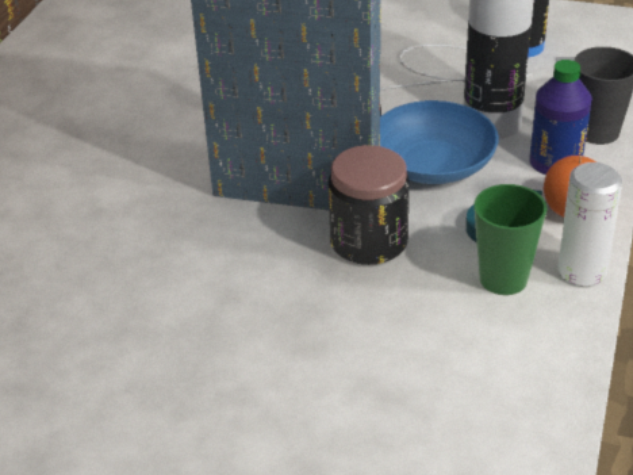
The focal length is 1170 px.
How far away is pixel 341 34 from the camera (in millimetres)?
1215

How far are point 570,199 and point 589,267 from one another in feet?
0.274

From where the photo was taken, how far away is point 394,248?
1.288m

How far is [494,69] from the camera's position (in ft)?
4.619

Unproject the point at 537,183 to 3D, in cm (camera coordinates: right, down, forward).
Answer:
(26.7, -6.5, 140.3)

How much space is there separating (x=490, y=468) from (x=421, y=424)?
81 millimetres

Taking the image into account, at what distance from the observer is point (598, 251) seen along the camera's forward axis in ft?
4.022

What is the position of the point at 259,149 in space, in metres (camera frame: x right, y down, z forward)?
(-0.066, -0.101, 1.340)

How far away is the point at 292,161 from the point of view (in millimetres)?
1340

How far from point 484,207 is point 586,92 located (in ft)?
0.750

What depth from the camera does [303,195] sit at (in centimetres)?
136.9

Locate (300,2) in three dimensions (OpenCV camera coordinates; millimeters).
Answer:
(-16, -244, 1201)

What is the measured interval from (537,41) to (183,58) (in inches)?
19.56

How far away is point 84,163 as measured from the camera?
1464mm

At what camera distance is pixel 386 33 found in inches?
66.21

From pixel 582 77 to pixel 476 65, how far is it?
0.128m

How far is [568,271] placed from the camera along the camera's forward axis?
1255 millimetres
